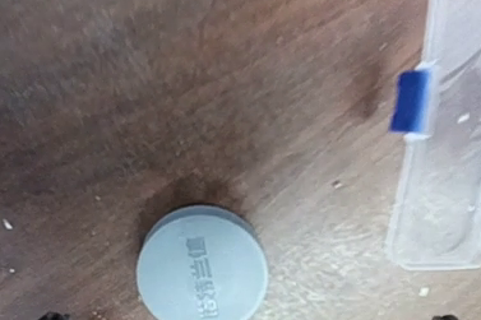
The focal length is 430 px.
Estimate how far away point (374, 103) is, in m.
0.181
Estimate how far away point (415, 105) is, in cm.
15.4
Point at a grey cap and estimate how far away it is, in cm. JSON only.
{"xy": [202, 265], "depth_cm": 15.7}
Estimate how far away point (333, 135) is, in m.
0.179
